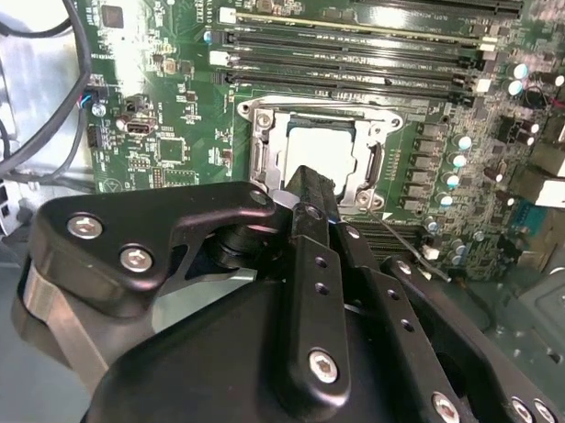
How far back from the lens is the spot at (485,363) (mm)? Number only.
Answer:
90
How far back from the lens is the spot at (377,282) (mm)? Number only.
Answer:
100
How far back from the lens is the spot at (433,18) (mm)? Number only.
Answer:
204
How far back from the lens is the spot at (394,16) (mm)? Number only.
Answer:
202
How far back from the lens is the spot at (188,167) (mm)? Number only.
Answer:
239
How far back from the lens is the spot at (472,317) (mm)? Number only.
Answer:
252
